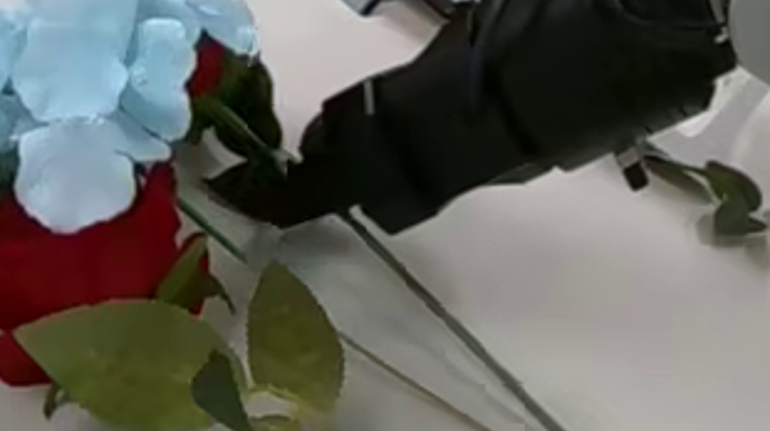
For the green stem @ (x=474, y=348) to have a smaller x coordinate than the green leaf @ (x=288, y=340), which way must the x-axis increase across the image: right or left? left
In a top-to-bottom list of what's in the photo, would the red rose @ (x=21, y=271) be placed ahead of the green stem @ (x=474, y=348)? yes
Taking min over x of the image's centre point and the red rose @ (x=21, y=271), which would be picked, the centre or the object? the object
If I'm looking into the lens and want the green leaf @ (x=288, y=340) moved next to the red rose @ (x=21, y=271), do I move it to my right or left? right
To get the green stem @ (x=474, y=348) sharp after focusing on the red rose @ (x=21, y=271), would the focus have to move farther out? yes
Suppose someone insists the red rose @ (x=21, y=271) is not closer to the camera than the green stem @ (x=474, y=348). Are they right or wrong? wrong
